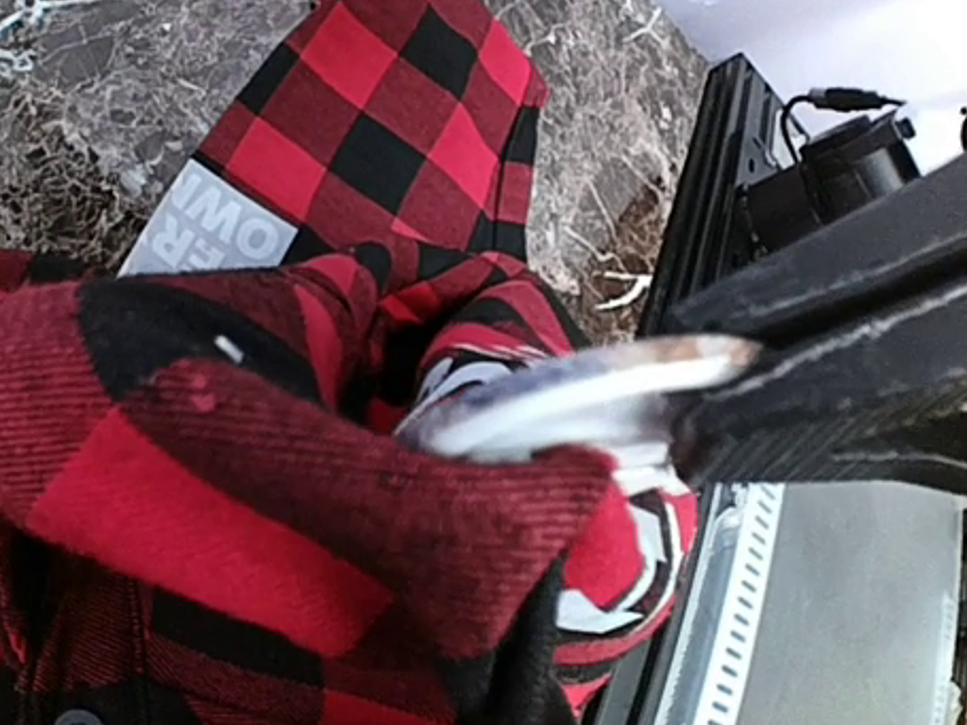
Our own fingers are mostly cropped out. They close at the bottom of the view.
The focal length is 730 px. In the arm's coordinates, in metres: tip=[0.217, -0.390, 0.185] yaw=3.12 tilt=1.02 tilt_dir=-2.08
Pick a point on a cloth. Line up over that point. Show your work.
Cloth: pixel (107, 524)
Where the gripper would land: (192, 664)
Offset right in the image ≈ -0.055 m
Offset up in the image ≈ 0.021 m
Image right, in the arm's axes = (cos(yaw), sin(yaw)) = (cos(3.12), sin(3.12)) = (-1.000, 0.022)
Image up, in the arm's axes = (-sin(yaw), cos(yaw)) = (-0.022, -1.000)
Move = offset right * image right + offset up * image up = -0.055 * (-1.000, 0.022) + 0.021 * (-0.022, -1.000) = (0.055, -0.022) m
Goal = tip + move = (0.217, -0.390) + (0.055, -0.022) = (0.272, -0.412) m
Distance to move = sqrt(0.055^2 + (-0.022)^2) = 0.059 m
Lined up to begin with (within 0.02 m)? 0.059 >= 0.02, so no
